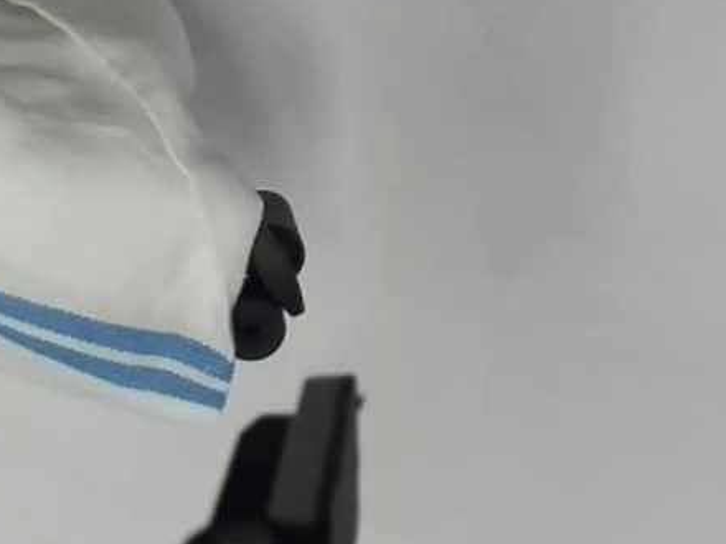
Tell me whether the surface at (177, 226) is closer to the camera than the surface at (604, 37). (yes/no)
Answer: Yes.
Tell me the distance from the viewpoint to the surface at (424, 460).
Answer: 74.1 cm.
From the camera, how far is the table at pixel (650, 103)?
Answer: 68.5 cm.
In this picture, how far from the camera is the surface at (563, 0)?
Answer: 66.4 cm.
Does the surface at (598, 149) sit beyond the 170 cm mark from the camera? (yes/no)
Answer: No.
i need the depth for the surface at (426, 253)
Answer: 70.1 cm.
Where along the depth axis is the surface at (441, 384), counting from the camera?
Answer: 72.7 cm.
